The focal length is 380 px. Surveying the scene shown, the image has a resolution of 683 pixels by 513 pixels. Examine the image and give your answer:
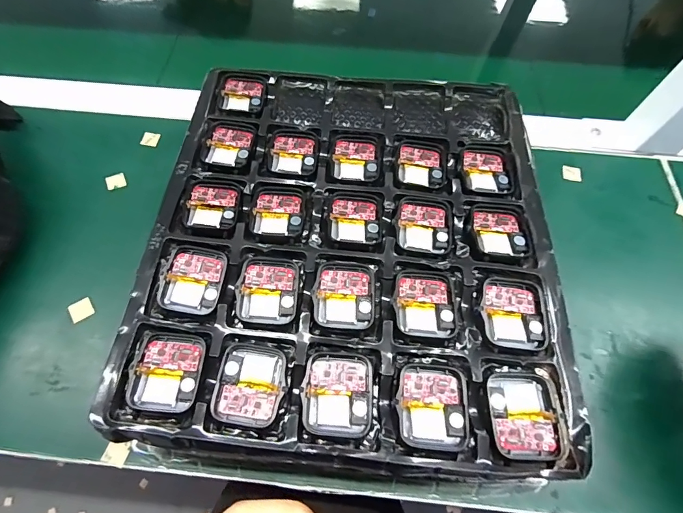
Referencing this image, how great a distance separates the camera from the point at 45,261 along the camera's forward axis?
290 millimetres

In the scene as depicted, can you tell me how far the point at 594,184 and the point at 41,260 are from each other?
1.564ft

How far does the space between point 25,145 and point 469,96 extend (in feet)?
1.335

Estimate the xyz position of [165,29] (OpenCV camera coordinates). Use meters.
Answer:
(-0.478, -0.616, 0.993)

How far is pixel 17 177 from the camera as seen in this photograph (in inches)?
12.22

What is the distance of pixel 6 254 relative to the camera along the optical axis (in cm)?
28.2

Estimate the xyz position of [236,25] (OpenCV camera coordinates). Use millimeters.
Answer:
(-308, -674, 1078)

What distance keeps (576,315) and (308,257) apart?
0.218m

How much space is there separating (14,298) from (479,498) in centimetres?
35.7

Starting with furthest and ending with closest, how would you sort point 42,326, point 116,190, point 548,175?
point 548,175 > point 116,190 > point 42,326

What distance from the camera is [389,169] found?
28.9cm

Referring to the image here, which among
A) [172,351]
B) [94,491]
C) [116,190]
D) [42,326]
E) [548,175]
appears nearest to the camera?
[172,351]

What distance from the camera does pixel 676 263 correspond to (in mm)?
333

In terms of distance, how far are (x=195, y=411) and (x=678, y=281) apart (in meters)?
0.373

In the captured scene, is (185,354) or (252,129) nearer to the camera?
(185,354)

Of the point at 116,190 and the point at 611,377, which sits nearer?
the point at 611,377

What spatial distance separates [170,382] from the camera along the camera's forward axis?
0.691ft

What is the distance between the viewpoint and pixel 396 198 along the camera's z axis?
27.7cm

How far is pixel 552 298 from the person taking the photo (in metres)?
0.246

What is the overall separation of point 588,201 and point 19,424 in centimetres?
47.8

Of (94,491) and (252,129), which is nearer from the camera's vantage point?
(252,129)

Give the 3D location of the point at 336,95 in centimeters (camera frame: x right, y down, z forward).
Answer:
(-0.4, -13.8, 32.6)

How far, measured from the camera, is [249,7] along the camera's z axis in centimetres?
108.5
